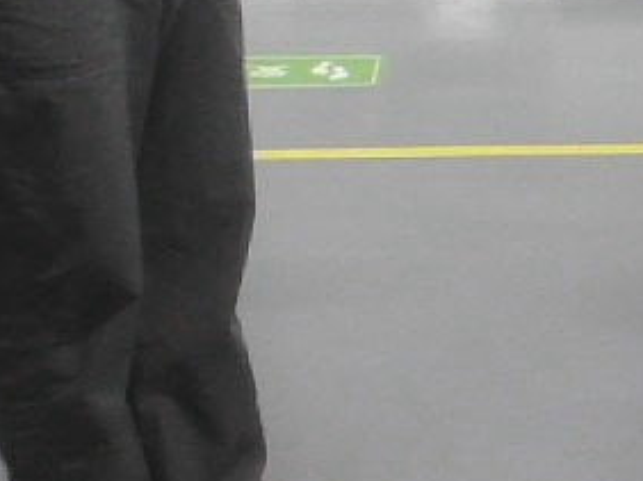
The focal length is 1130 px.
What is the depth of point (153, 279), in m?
1.07
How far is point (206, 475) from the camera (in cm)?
130.5
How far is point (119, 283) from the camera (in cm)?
107.5
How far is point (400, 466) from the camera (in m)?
1.56
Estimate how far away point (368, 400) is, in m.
1.71
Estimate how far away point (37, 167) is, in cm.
99.4
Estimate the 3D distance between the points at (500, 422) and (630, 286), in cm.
42.6
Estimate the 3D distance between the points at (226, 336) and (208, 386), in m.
0.07
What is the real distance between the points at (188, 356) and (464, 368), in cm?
64.4
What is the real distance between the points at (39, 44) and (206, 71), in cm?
21.5
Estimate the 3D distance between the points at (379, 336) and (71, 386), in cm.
77.7
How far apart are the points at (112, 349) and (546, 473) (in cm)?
66.0
